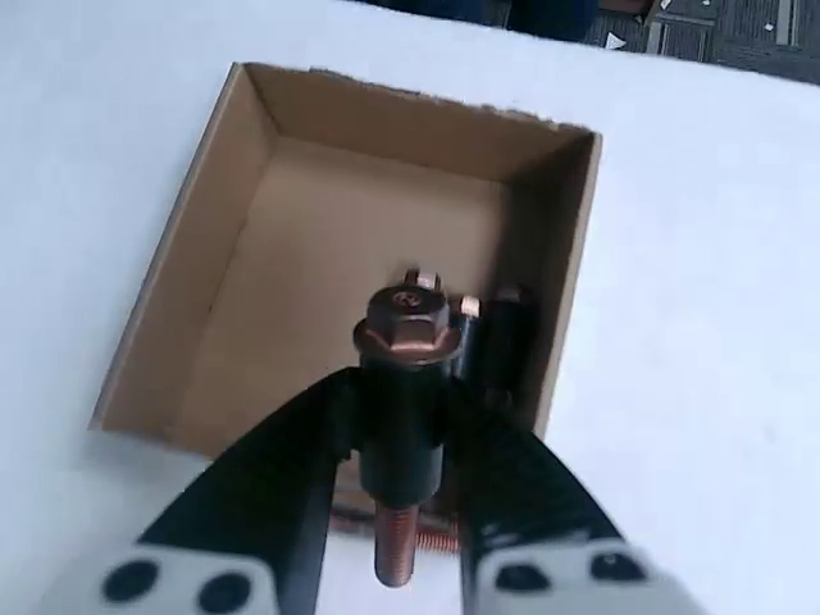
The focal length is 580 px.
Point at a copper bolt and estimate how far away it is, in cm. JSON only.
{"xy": [397, 525], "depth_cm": 14.5}
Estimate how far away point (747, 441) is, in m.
0.24
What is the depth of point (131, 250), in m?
0.28
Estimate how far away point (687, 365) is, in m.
0.25
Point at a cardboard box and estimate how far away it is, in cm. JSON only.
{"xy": [328, 182], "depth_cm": 28.8}
